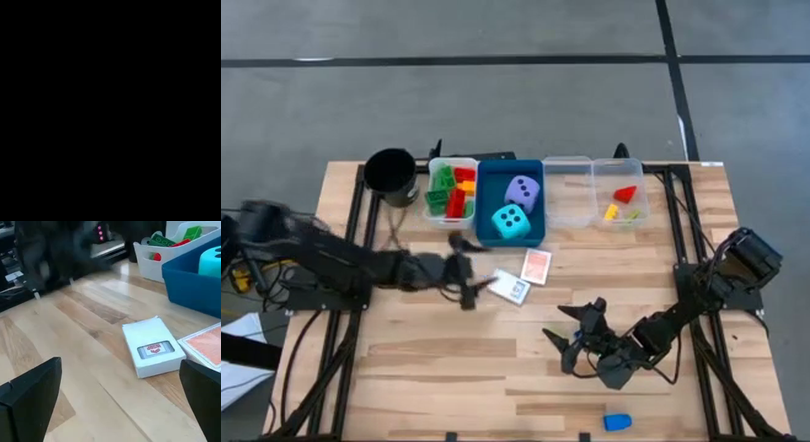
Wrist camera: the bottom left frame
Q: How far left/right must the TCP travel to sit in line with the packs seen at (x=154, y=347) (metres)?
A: 0.057 metres to the right, roughly.
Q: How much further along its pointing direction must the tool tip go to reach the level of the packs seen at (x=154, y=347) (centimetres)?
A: About 13.9 centimetres.
